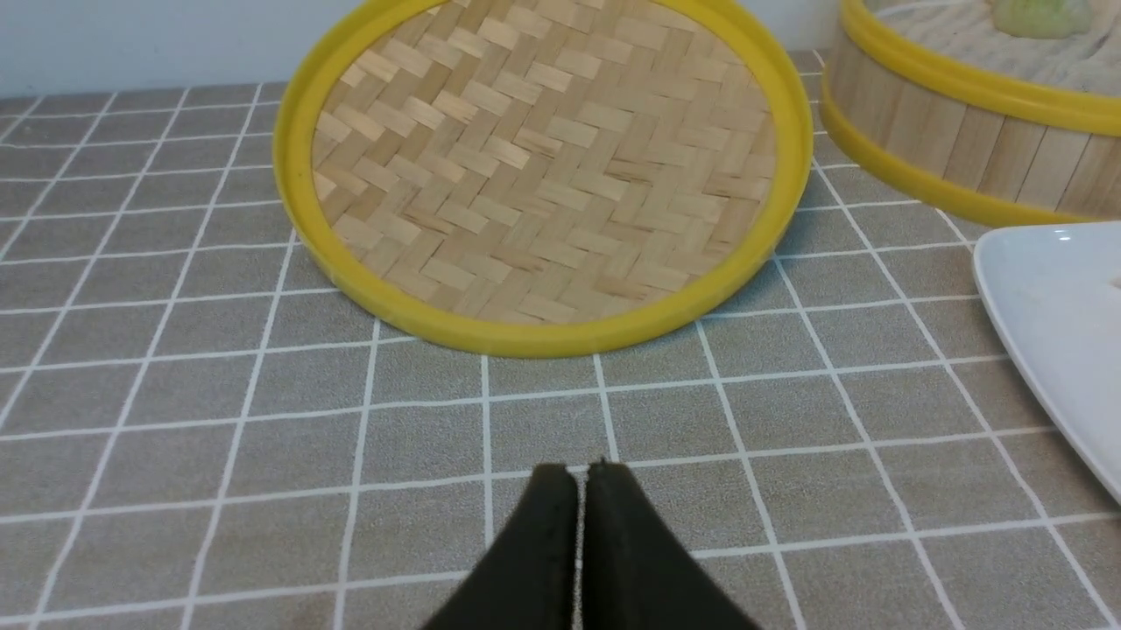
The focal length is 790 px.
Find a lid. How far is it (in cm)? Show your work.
Pixel: (542, 167)
Edge pixels: (276, 178), (807, 178)
Apparent size = 807 - 276 = 531 px
Actual size ≈ 24.1 cm
Distance from the camera = focal length * actual size / apparent size = 790 * 24.1 / 531 = 35.9 cm
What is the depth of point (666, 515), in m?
0.275
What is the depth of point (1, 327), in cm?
34.3
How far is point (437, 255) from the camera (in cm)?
35.7
